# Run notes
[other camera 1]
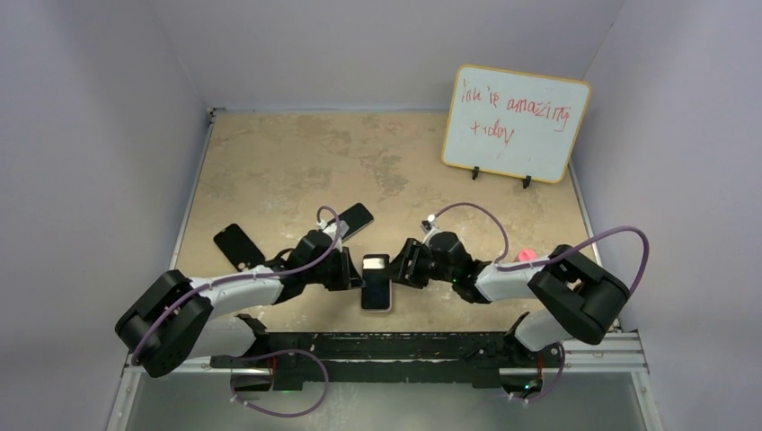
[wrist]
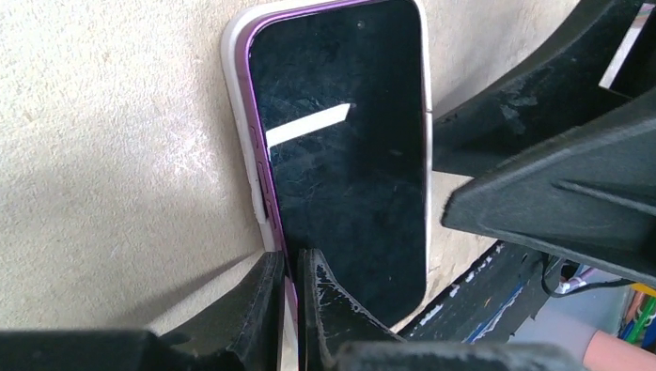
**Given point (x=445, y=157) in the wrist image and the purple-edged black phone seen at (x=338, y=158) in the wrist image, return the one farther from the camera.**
point (x=445, y=157) in the wrist image

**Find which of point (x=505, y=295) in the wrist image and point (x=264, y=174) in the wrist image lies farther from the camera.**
point (x=505, y=295) in the wrist image

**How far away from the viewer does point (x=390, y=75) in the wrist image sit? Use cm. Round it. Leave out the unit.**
15

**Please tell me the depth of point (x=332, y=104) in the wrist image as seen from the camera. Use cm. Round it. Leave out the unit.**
13

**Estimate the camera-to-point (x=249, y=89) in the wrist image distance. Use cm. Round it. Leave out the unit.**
12

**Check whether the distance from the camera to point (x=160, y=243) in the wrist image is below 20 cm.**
yes

